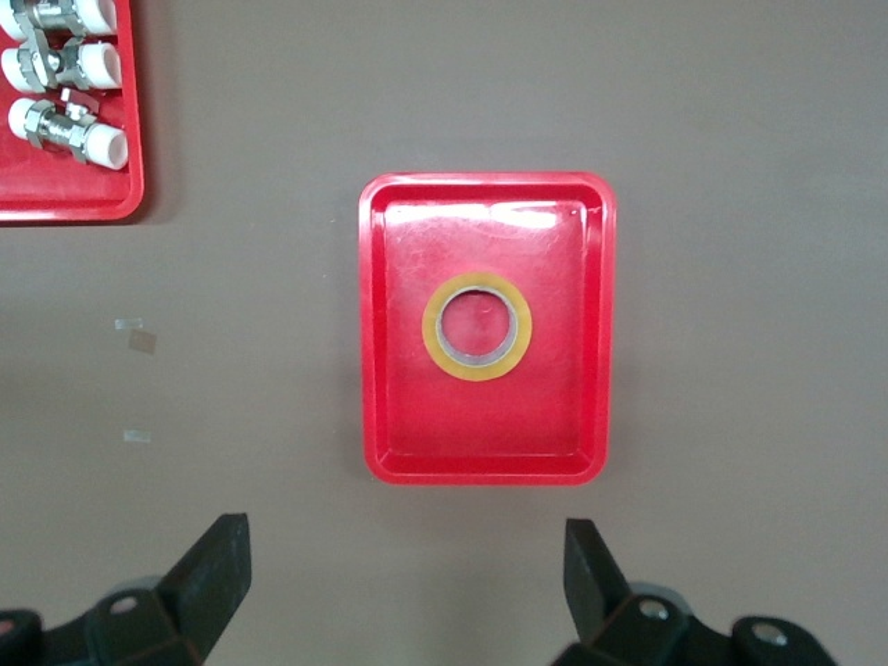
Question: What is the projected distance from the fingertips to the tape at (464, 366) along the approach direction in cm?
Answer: Looks like 39.5 centimetres.

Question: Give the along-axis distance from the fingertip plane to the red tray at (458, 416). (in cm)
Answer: Close to 43.9 centimetres.

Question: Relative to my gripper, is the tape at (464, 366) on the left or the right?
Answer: I'm going with right.

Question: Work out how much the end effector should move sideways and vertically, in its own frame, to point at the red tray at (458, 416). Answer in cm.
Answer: It's 2.8 centimetres to the right and 8.4 centimetres down in the gripper's frame.

